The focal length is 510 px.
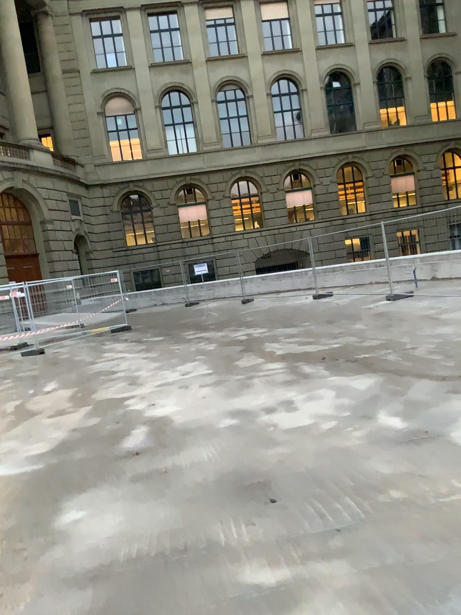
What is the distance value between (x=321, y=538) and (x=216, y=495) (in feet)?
2.93

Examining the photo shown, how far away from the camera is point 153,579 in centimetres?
245

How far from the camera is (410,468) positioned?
323cm

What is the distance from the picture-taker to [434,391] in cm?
469

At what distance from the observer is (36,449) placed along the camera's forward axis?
4.70m

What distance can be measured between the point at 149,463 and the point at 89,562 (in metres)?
1.33

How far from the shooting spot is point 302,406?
16.0ft

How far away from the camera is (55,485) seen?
151 inches

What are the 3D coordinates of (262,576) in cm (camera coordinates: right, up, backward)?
(15, -127, -234)

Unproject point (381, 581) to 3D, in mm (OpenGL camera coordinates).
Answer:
(652, -1201, -2180)

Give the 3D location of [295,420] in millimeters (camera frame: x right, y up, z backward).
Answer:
(582, -1057, -4500)

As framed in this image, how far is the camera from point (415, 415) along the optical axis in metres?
4.15

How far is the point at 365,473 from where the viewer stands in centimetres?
327

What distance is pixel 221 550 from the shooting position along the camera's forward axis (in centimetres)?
262
